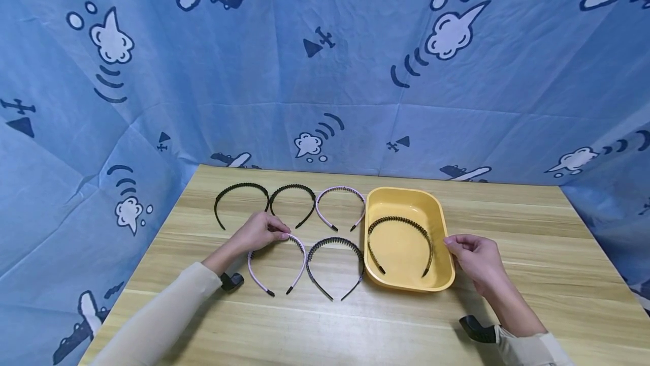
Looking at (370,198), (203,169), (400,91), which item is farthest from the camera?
(203,169)

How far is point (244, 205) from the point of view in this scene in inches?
24.86

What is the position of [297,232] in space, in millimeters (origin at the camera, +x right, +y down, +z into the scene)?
(-41, 129, 569)

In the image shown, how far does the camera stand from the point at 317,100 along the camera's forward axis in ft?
1.731

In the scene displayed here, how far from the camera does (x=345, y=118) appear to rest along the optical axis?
21.75 inches

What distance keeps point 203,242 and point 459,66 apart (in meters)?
0.670

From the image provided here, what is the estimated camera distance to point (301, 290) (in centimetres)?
48.6

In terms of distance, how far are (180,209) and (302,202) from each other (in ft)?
1.036

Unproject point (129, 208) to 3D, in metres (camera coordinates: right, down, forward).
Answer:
(-0.392, 0.060, 0.511)

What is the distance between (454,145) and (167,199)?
2.426ft

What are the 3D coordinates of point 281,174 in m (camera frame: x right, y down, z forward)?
(-0.099, -0.026, 0.704)

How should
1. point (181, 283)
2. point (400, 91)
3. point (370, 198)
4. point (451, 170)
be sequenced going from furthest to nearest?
point (451, 170) → point (370, 198) → point (400, 91) → point (181, 283)

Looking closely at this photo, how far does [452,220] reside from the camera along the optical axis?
1.906 feet

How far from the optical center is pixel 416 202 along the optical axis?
56.8 centimetres

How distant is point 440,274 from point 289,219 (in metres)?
0.350

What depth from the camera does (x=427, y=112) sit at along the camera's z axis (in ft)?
1.706

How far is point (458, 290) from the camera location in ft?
1.572

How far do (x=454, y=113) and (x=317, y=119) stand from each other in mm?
293

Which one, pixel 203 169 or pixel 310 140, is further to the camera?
pixel 203 169

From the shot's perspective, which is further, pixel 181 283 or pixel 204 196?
pixel 204 196

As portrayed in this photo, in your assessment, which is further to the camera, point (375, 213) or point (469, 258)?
point (375, 213)

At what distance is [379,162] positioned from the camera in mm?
638

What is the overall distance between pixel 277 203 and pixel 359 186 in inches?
8.82
